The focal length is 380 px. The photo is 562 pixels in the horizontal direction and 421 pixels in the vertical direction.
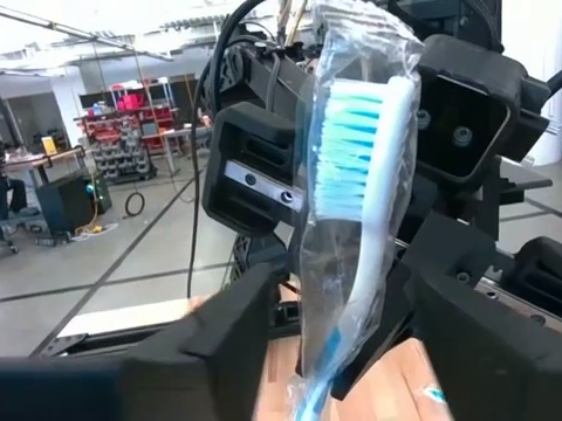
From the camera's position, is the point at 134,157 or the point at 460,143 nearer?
the point at 460,143

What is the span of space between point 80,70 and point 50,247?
219.0 cm

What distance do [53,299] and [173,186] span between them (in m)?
2.578

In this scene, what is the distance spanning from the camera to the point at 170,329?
6.9 cm

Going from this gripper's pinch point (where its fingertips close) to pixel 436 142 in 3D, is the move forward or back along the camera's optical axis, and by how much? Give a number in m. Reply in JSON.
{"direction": "forward", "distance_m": 0.045}

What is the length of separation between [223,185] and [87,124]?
17.478 feet

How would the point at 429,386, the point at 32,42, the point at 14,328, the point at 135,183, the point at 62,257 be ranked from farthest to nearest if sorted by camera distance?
1. the point at 135,183
2. the point at 32,42
3. the point at 62,257
4. the point at 14,328
5. the point at 429,386

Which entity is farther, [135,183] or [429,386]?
[135,183]

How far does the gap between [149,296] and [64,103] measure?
3.335m

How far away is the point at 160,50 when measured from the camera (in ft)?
15.705

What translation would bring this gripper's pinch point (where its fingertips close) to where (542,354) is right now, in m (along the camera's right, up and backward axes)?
(0.023, -0.003, 0.052)

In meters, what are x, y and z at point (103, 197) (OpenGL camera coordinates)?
(-2.068, 0.157, -4.591)

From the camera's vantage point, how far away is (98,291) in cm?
278.3

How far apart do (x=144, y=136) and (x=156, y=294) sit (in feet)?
9.892

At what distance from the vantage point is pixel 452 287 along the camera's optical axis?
0.285 feet

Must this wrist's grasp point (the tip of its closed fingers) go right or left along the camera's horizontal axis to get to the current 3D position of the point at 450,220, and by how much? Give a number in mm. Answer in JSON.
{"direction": "right", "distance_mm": 46}

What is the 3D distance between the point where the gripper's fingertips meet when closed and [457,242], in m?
0.057

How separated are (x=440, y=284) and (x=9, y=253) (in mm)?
4672

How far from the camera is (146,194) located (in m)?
5.051

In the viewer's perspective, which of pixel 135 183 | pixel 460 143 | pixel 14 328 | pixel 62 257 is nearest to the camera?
pixel 460 143

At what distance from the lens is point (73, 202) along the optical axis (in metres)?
4.103

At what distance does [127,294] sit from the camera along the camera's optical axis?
2671 millimetres

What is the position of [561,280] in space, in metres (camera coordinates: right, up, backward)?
(0.116, -0.029, -0.147)

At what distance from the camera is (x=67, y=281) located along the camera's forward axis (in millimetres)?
3055

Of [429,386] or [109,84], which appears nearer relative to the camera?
[429,386]

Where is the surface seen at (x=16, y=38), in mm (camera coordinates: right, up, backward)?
(-2911, 1911, -4401)

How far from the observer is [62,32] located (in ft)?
14.699
